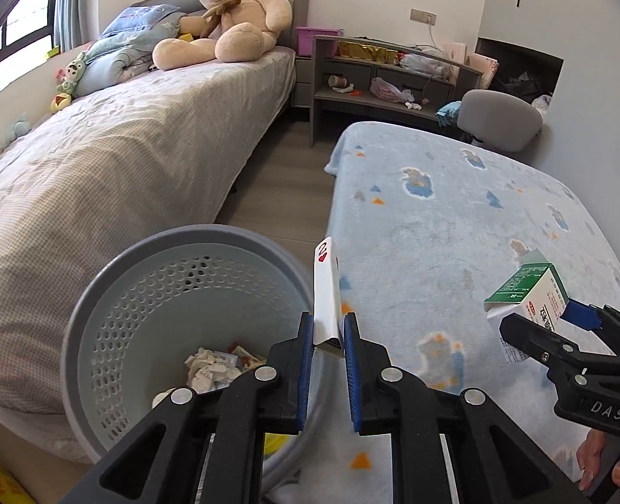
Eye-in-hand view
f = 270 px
Operator: How much further from the camera does point (x=167, y=298) appear to be than point (x=280, y=468)? A rough figure will do.
Robot: 18 cm
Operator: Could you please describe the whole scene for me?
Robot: This looks like a bedroom, with a large teddy bear on a bed at the back left and a light blue patterned cloth covering a surface on the right. A grey basket with some crumpled litter inside stands in the foreground, where black gripper jaws hold a slim white item. Another gripper at the right is by a green and white box, and a cluttered desk and a grey chair are in the background.
Operator: I'd like the distance from the camera to the spot located at (x=326, y=286). A rough figure will do.
Robot: 14 cm
Operator: How far back from the lens is the bed located at (x=106, y=172)? A rough figure will do.
Robot: 36 cm
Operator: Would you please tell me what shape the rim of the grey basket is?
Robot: The rim of the grey basket is round.
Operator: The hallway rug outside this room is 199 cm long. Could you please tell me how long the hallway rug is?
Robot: It is 199 cm long.
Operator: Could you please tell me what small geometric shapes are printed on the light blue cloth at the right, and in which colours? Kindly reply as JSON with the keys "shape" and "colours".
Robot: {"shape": "triangle", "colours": ["orange", "blue"]}
